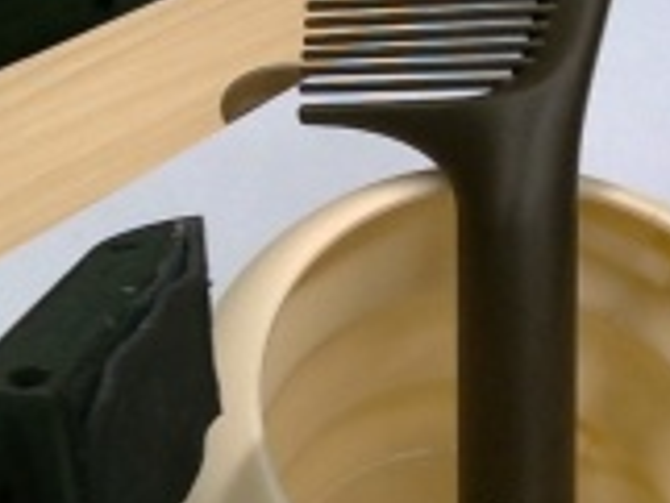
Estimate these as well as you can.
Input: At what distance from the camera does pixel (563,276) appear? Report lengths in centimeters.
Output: about 9.9 centimeters
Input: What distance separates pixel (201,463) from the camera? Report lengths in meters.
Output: about 0.100 meters
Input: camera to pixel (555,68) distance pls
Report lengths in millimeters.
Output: about 97 millimeters
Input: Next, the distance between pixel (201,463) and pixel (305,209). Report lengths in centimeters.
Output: about 18.3 centimeters
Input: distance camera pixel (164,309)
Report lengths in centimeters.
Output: about 8.6 centimeters
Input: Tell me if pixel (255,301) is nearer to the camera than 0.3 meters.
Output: yes
